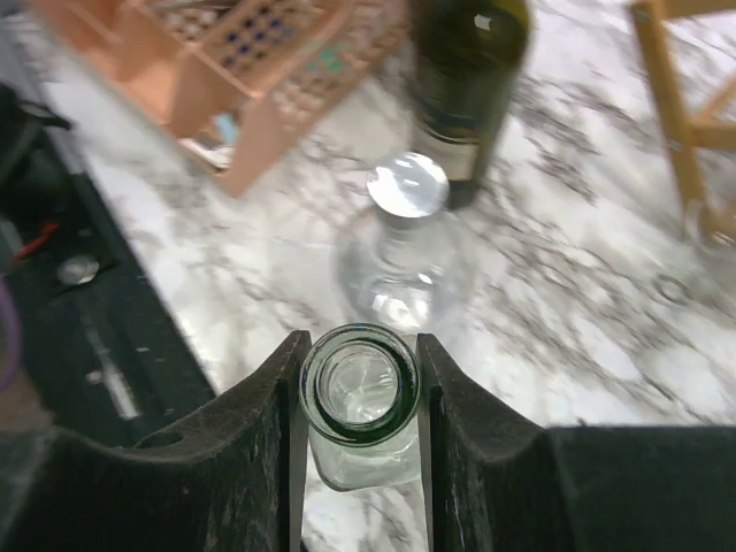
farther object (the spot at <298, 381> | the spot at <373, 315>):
the spot at <373, 315>
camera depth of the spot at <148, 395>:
42.3 cm
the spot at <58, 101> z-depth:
52.8 cm
